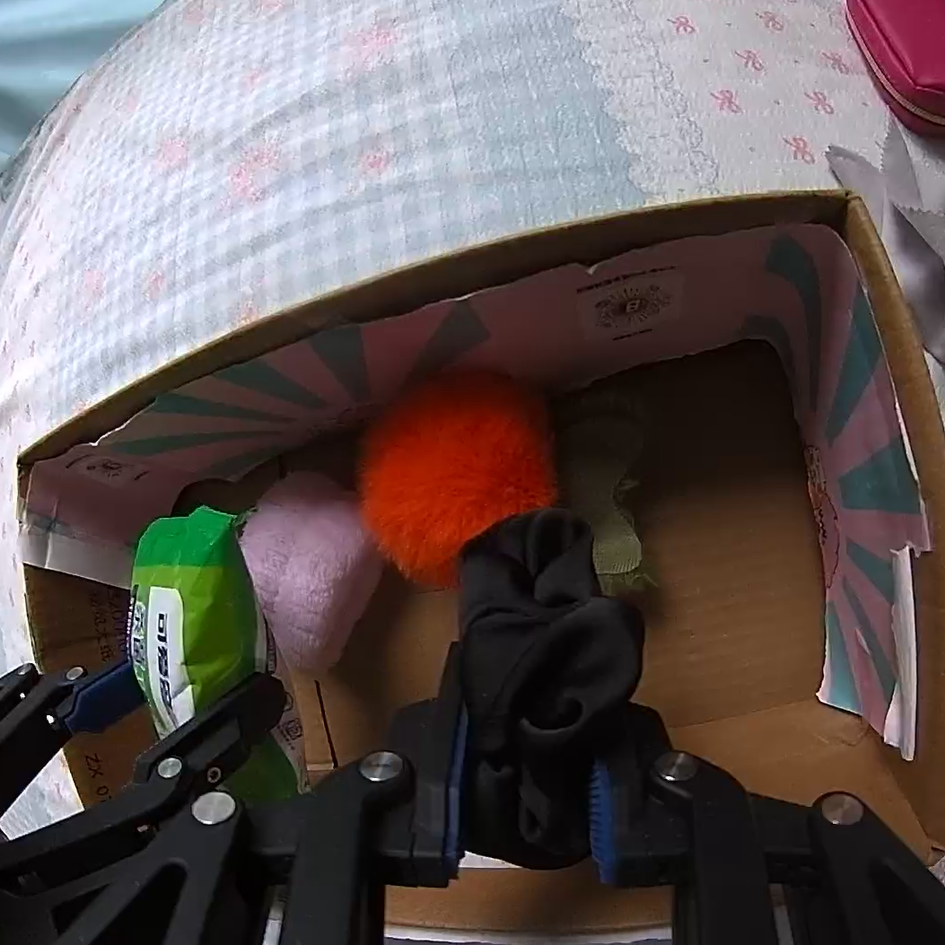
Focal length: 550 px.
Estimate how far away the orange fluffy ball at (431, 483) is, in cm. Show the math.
Physical size ≈ 6.8 cm
Opposite edges: (370, 532), (541, 398)
Size in the image = √((541 - 370)² + (532 - 398)²) = 217 px
Distance from the camera = focal length · physical size / size in the image = 550 · 6.8 / 217 = 17.2 cm
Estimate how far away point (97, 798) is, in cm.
17.0
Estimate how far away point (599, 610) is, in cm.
9.3
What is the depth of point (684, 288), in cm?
13.8
